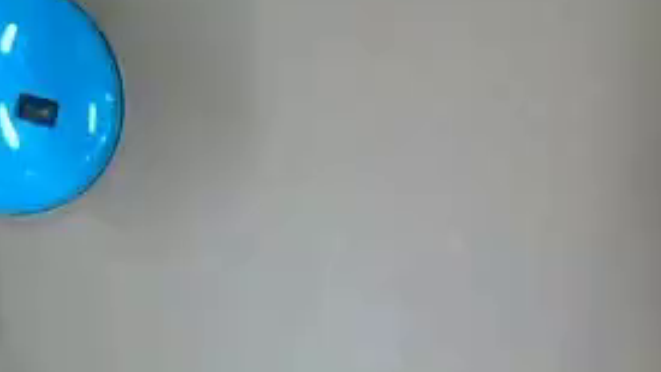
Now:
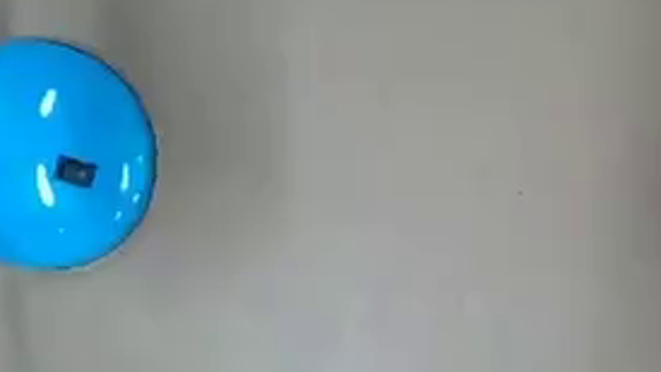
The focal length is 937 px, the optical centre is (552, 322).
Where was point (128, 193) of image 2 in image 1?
[95, 134]
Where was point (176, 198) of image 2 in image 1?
[146, 138]
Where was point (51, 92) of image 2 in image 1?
[11, 27]
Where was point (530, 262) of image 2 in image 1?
[516, 202]
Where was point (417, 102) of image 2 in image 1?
[395, 33]
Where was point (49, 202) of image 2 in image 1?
[13, 143]
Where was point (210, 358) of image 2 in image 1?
[186, 306]
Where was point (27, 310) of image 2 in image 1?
out of view
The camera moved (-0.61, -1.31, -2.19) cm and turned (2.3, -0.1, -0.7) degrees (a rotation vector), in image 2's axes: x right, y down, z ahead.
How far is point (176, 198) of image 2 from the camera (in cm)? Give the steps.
In image 1: (146, 138)
Lens distortion: small
Without the rotation = (146, 138) rotated by (-2.3, 0.1, 0.7) degrees = (153, 172)
Shift in y = 172 − 198 = -26 px
Pixels from centre = 172 − 322 = -150 px
Depth = (focal length × move down − pixels from centre × move ahead) ÷ shift = (937 × (-1.31) − (-150) × (-2.19)) ÷ (-26) = (-1227.47 − 328.5) ÷ (-26) = -1555.97 ÷ (-26) = 59.8 cm
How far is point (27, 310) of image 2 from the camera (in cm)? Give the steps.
In image 1: out of view, so can't triangulate
Depth ≈ 59.9 cm
